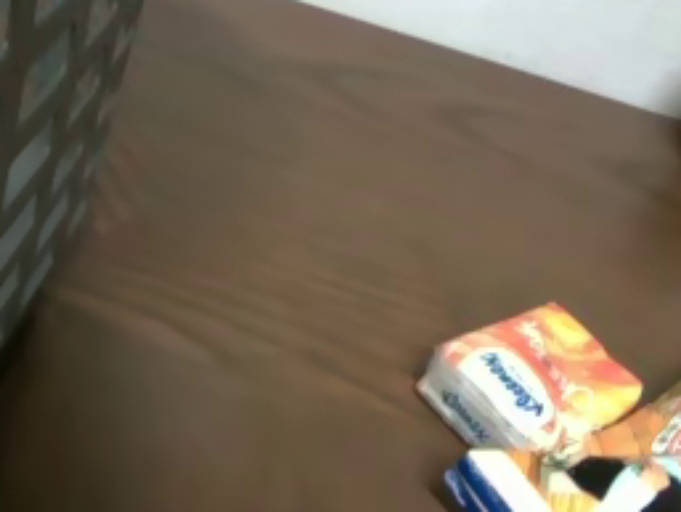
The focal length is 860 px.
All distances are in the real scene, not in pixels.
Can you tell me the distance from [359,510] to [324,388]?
0.05m

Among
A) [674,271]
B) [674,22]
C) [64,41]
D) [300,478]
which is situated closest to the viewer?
[64,41]

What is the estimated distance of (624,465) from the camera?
0.28 meters

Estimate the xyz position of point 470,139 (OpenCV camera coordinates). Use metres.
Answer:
(0.077, -0.070, 0.513)

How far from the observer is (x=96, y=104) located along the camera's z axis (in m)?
0.25

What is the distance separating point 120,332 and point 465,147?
0.838 ft

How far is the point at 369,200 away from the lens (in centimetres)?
43.4

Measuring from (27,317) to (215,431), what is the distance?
3.25 inches

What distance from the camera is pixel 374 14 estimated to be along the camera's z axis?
1.967 ft

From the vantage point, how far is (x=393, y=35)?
59.3 cm

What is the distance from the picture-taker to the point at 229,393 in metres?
0.32

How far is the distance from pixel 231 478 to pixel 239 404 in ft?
0.11

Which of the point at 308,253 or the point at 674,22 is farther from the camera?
the point at 674,22

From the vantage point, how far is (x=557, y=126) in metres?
0.56

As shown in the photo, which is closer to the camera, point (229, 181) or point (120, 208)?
point (120, 208)

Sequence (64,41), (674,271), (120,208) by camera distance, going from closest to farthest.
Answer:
(64,41) < (120,208) < (674,271)

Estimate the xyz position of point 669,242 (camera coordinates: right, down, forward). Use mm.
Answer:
(184, -8, 485)

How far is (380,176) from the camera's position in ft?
1.49

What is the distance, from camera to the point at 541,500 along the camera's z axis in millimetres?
287

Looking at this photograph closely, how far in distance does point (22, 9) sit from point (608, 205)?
40.8 centimetres

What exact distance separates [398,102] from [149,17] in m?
0.16

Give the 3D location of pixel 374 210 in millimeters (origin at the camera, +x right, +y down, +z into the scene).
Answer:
(17, -23, 430)

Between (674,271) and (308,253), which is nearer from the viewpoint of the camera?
(308,253)
